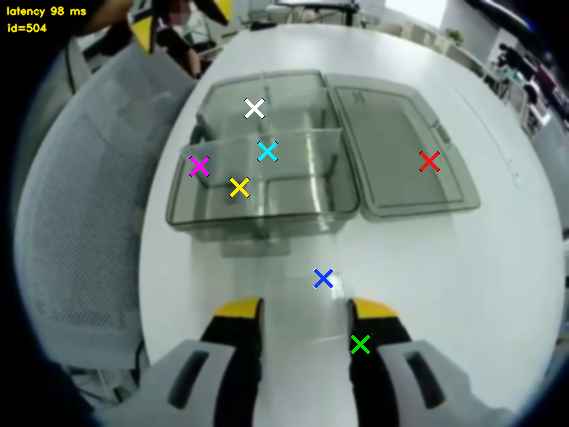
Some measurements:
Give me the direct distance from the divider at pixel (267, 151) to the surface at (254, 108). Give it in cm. The distance is about 11 centimetres.
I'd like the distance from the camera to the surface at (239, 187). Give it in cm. About 15 centimetres from the camera.
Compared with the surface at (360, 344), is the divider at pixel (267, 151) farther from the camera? Yes.
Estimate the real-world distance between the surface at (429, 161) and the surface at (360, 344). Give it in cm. 17 centimetres or so.
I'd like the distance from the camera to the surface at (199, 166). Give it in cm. That's 13 centimetres.
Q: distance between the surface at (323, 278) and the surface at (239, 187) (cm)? Around 10 centimetres.
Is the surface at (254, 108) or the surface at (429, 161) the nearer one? The surface at (429, 161) is nearer the lens.
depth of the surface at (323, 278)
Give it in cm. Depth: 13 centimetres.
